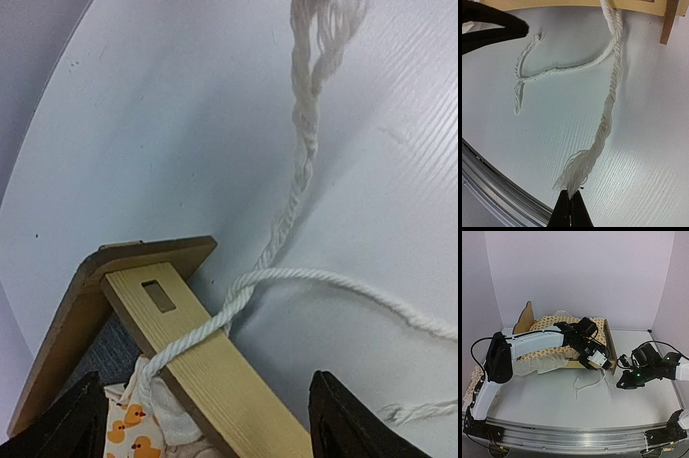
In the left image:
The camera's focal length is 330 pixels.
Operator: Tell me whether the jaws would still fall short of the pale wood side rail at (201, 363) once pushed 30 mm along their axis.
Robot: yes
